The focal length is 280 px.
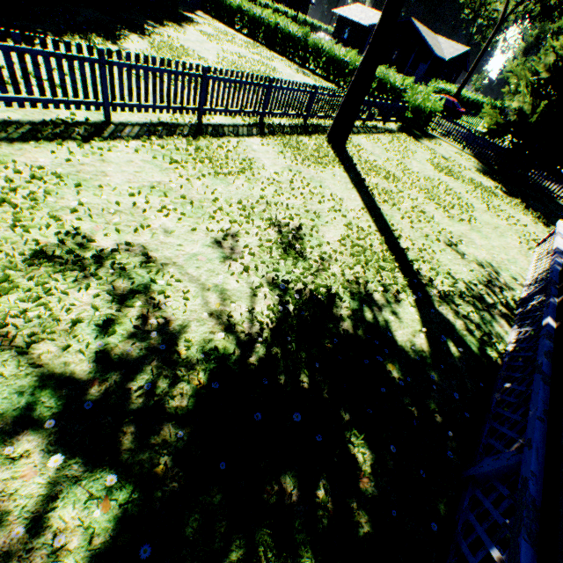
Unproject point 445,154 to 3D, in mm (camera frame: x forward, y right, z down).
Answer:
(16422, 9571, -7416)

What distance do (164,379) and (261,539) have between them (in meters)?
1.71

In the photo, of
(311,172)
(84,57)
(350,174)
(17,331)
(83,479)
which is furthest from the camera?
(350,174)

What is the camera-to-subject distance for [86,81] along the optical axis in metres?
5.95

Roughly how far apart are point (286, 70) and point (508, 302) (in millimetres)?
20164

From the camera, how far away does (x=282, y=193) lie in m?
6.74

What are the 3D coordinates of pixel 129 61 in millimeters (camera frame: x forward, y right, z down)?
(6234, -3361, -4880)

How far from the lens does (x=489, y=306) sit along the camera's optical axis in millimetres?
6207

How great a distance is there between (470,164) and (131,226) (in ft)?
63.2

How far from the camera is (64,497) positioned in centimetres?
222

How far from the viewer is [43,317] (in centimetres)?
311

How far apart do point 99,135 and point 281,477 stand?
7.24 meters

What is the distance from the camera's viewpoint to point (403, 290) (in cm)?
556

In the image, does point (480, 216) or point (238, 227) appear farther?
point (480, 216)

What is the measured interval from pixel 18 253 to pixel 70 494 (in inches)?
114

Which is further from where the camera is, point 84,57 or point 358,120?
point 358,120

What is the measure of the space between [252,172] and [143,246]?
3798 millimetres

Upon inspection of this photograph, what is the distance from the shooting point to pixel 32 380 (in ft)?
8.79

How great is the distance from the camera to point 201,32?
19.1 metres

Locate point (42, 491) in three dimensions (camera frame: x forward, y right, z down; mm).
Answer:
(2205, -1871, 1643)

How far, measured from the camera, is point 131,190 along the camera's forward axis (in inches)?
202

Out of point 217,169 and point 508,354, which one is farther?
point 217,169

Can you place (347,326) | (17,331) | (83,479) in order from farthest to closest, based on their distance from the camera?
(347,326) → (17,331) → (83,479)
